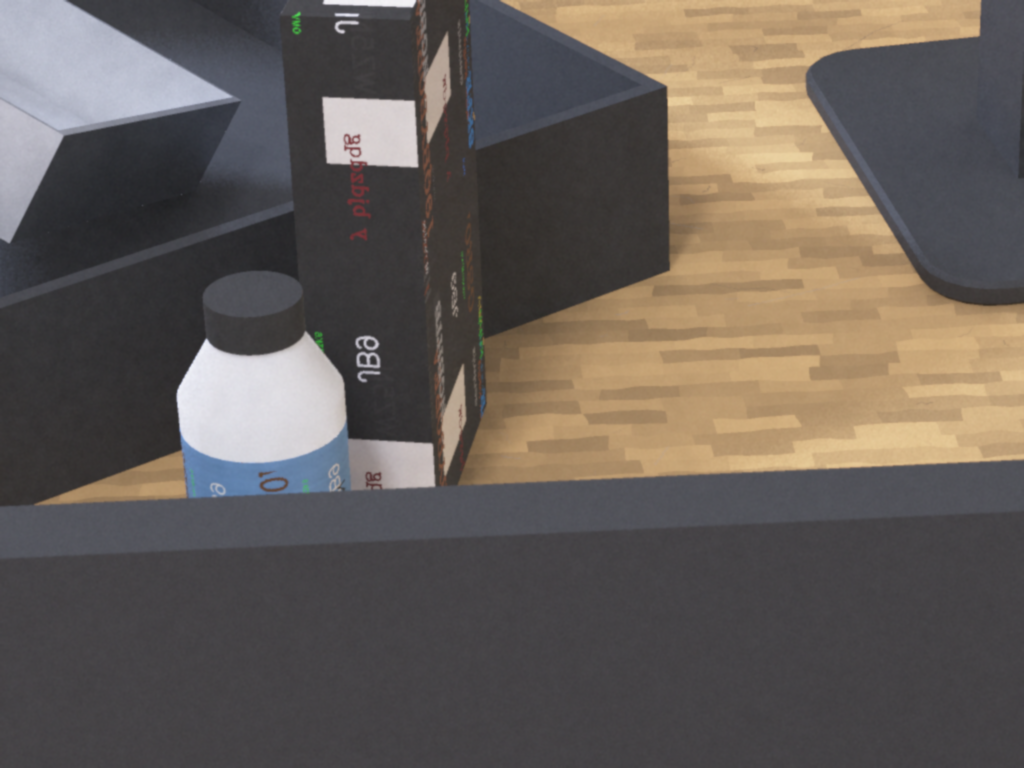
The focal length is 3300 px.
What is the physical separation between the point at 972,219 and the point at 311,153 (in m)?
0.328

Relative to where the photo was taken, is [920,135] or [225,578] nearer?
[225,578]

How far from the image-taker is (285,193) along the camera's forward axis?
4.240 ft

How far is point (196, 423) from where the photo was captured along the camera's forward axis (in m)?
0.992

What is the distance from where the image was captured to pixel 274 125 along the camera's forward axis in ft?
4.424

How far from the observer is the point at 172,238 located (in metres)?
1.261

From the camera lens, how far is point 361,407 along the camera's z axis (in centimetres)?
104.8

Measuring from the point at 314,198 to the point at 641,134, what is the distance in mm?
213

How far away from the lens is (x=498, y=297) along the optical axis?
1185 millimetres

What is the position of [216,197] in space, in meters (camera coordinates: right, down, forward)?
(-0.115, -0.073, 1.291)

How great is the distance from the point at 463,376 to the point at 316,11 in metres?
0.162

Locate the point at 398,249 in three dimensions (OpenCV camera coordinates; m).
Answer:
(-0.035, -0.041, 1.018)

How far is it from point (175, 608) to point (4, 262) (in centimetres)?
61.0

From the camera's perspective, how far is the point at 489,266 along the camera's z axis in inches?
46.32

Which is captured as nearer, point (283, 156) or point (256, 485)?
point (256, 485)

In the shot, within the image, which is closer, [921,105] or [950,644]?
[950,644]

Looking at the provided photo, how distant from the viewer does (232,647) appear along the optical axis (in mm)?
663
